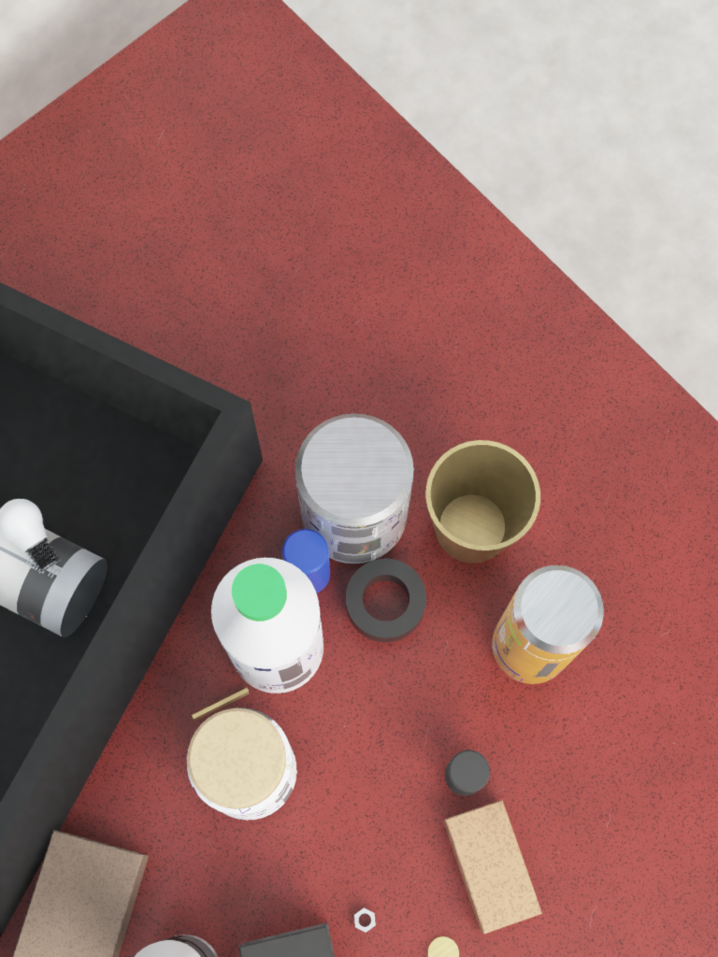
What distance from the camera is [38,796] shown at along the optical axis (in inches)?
30.67

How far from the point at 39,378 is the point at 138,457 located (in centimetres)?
9.5

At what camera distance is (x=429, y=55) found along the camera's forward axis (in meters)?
1.967

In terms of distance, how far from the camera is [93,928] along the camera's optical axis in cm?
82.7

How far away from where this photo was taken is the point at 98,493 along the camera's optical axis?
93.3cm

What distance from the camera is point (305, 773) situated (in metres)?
0.882

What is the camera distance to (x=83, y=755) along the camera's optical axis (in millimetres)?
839

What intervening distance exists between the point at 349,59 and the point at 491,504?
1.219 meters

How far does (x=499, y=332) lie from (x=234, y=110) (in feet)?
0.890

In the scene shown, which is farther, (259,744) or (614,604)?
(614,604)

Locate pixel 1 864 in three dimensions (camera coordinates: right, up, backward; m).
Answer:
(-0.207, -0.223, -0.768)

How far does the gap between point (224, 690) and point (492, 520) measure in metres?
0.218

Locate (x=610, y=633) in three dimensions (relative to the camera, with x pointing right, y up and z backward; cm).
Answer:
(17.2, -10.6, -91.0)

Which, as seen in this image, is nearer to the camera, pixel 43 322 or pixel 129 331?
pixel 43 322

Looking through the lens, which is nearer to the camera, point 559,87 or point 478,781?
point 478,781

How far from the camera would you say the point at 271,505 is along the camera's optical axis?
0.935 metres

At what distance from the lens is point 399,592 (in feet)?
3.009

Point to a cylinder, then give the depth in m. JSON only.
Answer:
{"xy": [308, 556], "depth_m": 0.854}
